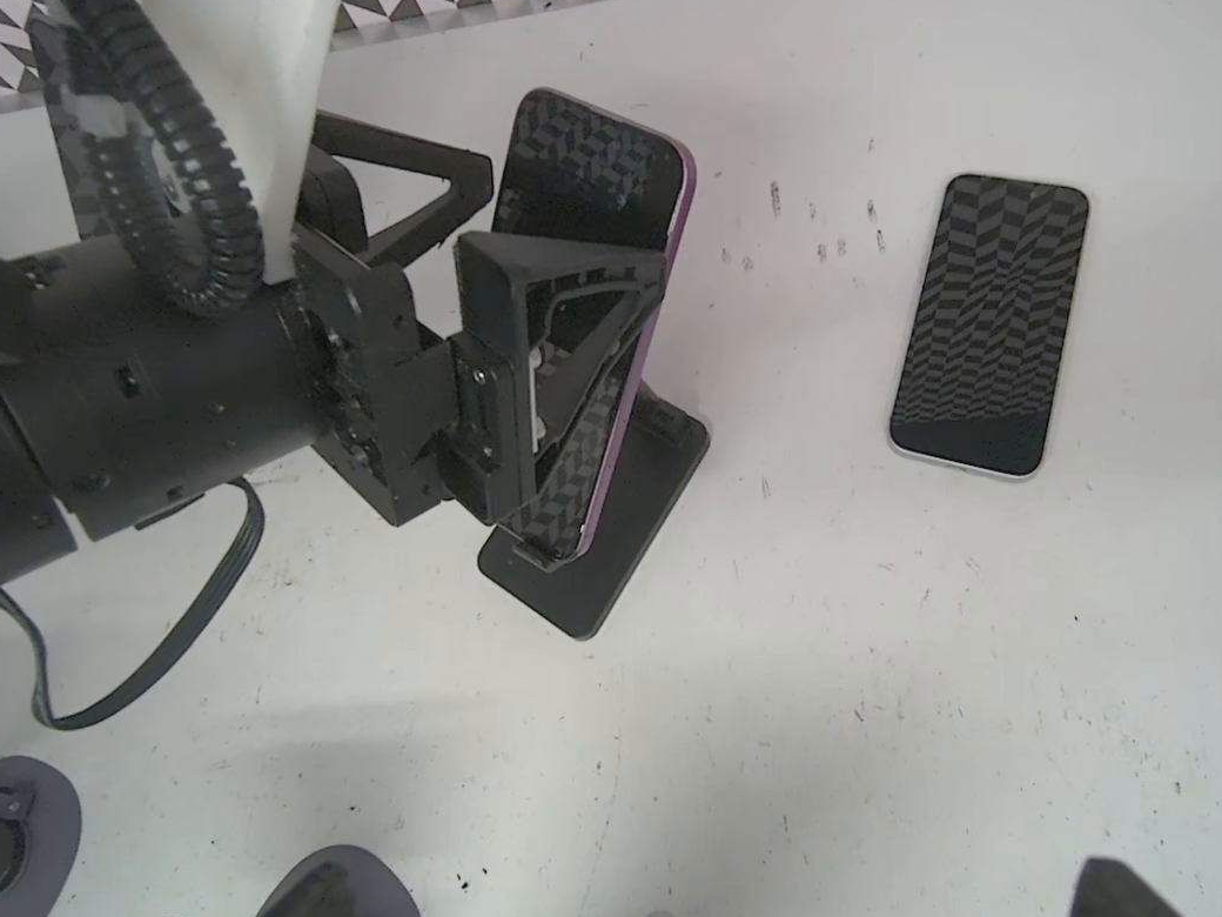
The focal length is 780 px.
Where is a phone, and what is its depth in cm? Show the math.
Position in the image: (978, 383)
Edges: (962, 465), (1015, 180)
Span in pixels = sqrt((1015 - 962)**2 + (465 - 180)**2) = 290 px
Physical span ~ 15.2 cm
Depth = focal length * physical span / span in pixels = 780 * 15.2 / 290 = 40.9 cm
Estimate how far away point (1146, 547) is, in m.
0.348
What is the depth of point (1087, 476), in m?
0.362
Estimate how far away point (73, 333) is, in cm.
15.2
